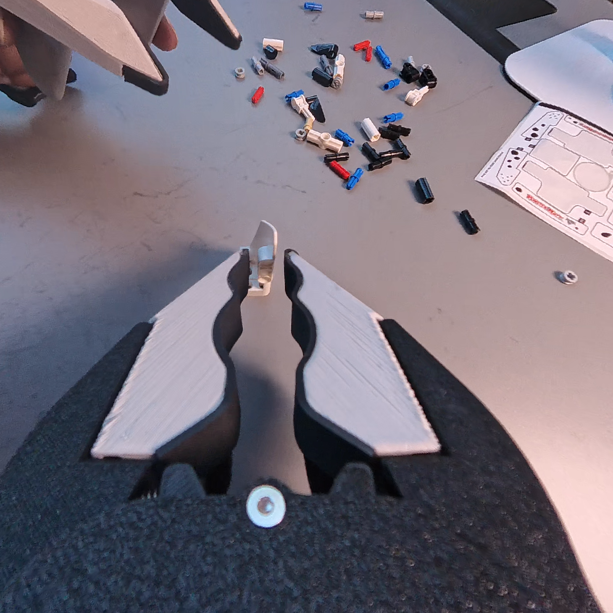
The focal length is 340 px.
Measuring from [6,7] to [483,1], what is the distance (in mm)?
407

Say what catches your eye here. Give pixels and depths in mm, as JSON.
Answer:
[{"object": "grey table", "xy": [85, 234], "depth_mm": 178}]

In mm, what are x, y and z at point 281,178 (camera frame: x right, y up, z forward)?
(-18, 84, 215)

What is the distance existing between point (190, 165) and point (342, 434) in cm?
20.0

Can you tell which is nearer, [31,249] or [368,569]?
[368,569]

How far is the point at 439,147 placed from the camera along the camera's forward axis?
24.5cm

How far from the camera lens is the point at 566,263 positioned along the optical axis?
22.1cm

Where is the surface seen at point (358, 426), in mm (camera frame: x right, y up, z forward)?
(10, -24, 71)

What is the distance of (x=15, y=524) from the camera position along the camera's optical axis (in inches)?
1.97

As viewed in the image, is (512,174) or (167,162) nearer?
(167,162)

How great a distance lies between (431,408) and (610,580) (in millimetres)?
154

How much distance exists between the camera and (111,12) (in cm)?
10.4

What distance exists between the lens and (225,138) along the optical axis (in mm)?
221

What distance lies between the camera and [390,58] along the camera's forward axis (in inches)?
10.98

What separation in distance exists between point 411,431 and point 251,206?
0.549ft

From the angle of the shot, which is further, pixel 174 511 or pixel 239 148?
pixel 239 148

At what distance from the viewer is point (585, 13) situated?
0.346m

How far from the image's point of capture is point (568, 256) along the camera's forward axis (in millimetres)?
223
